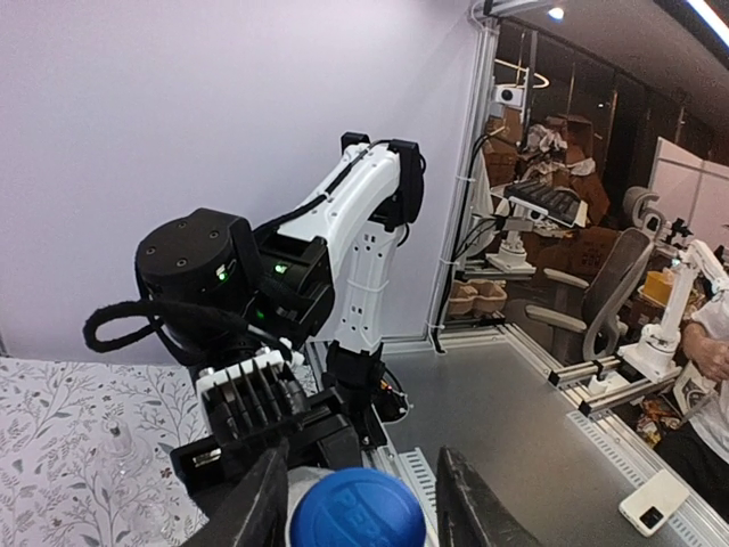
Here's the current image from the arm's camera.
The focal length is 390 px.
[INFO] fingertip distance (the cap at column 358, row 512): 0.02 meters
